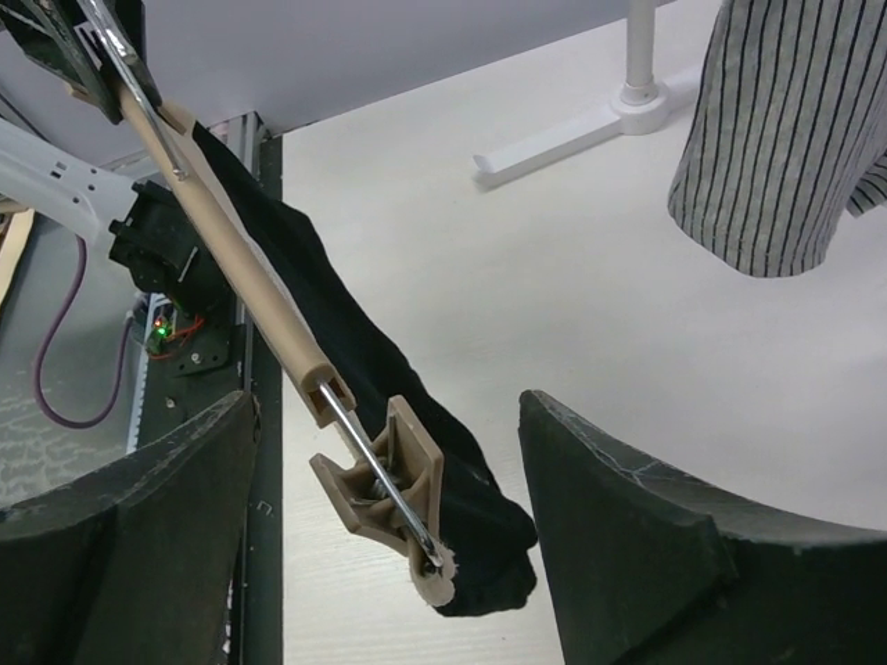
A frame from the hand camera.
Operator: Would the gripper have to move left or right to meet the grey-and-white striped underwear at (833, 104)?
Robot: Right
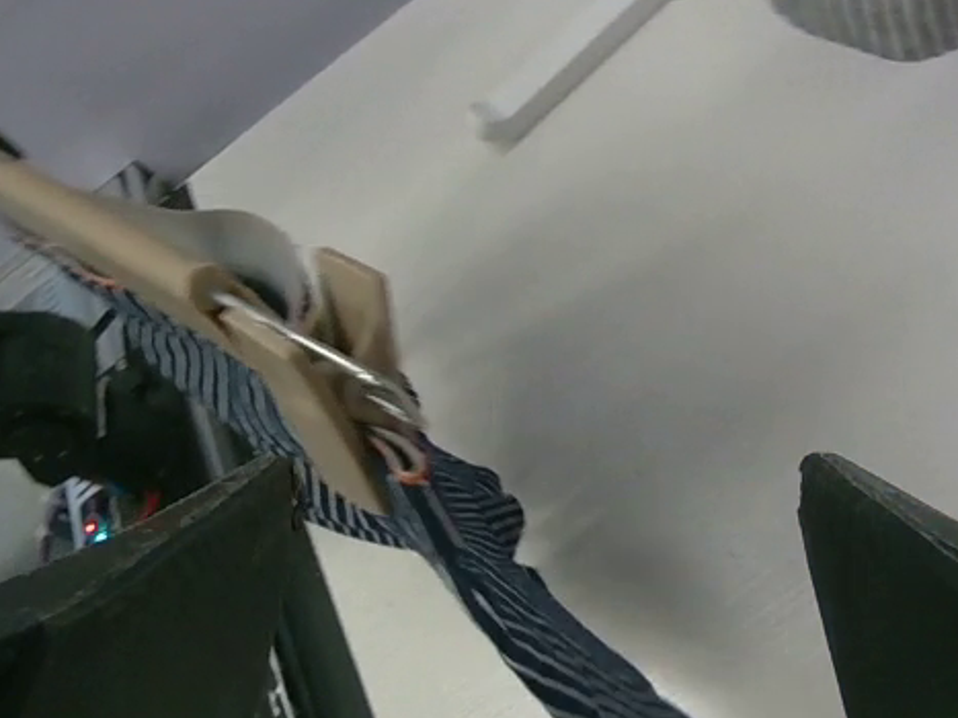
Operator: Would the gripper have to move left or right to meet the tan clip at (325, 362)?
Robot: Left
